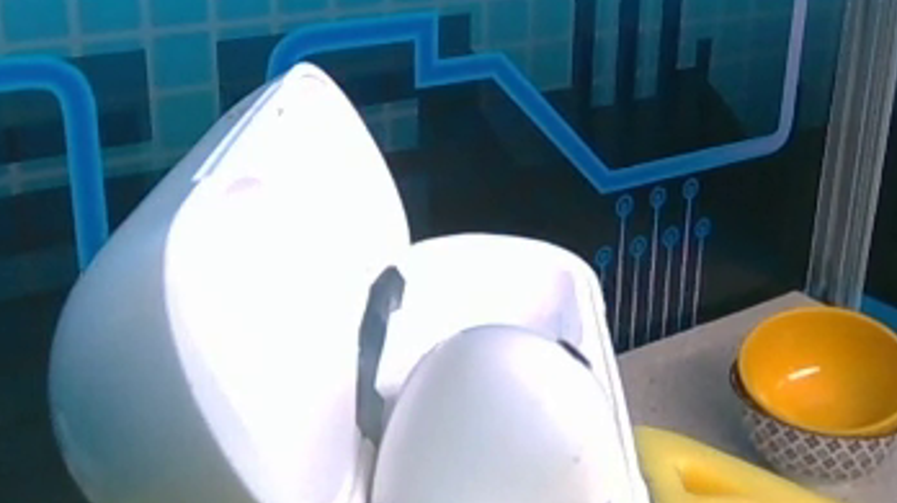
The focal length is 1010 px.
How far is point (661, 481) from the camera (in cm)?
7.4
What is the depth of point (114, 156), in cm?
55.2
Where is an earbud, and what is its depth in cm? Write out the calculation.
Position in the image: (501, 437)
Edges: (376, 467), (612, 477)
Size in the image = √((612 - 376)² + (477 - 467)²) = 236 px
Actual size ≈ 1.4 cm
Depth = focal length · actual size / size in the image = 1010 · 1.4 / 236 = 6.0 cm
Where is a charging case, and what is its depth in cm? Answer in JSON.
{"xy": [207, 331], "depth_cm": 5.1}
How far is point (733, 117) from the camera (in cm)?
83.5
